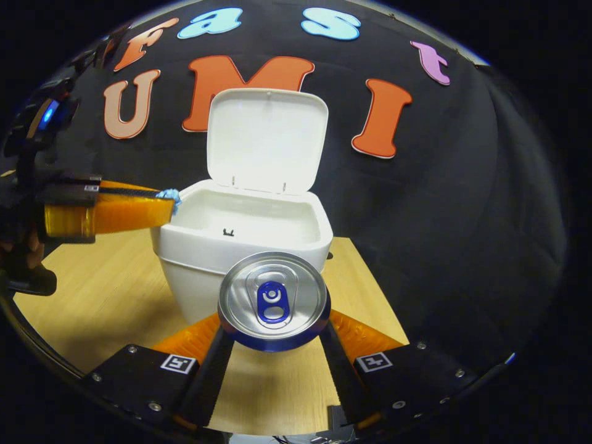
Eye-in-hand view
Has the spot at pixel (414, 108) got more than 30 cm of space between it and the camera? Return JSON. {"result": true}
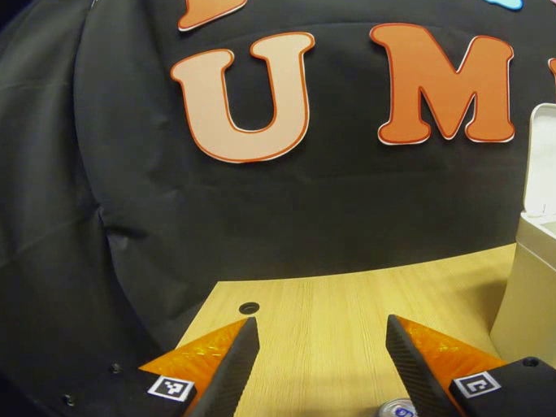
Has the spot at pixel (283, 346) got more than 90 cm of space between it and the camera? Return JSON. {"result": false}
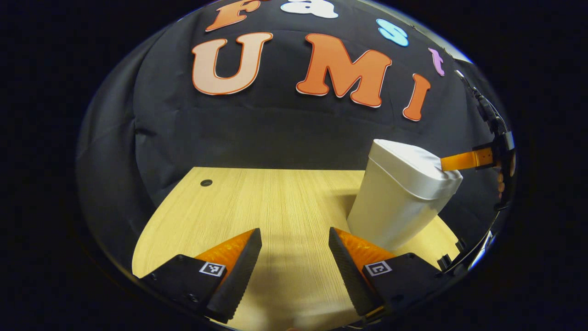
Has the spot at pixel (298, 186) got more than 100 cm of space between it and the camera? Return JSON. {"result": false}
